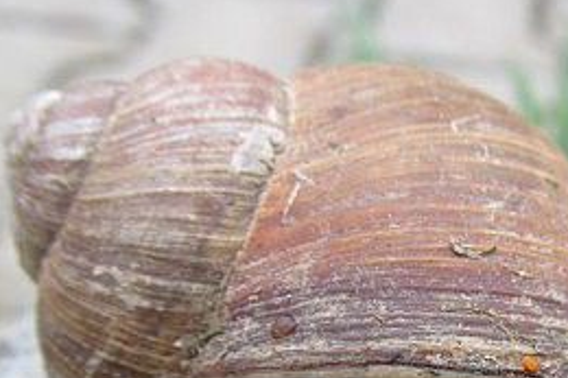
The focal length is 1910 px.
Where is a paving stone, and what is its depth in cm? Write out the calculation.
Position in the image: (230, 25)
Edges: (86, 71), (352, 12)
Apparent size = sqrt((352 - 86)^2 + (71 - 12)^2) = 272 px
True size ≈ 18.0 cm
Depth = focal length * true size / apparent size = 1910 * 18.0 / 272 = 126.4 cm
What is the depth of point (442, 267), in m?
0.58
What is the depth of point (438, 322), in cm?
57.9
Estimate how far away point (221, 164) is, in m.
0.61
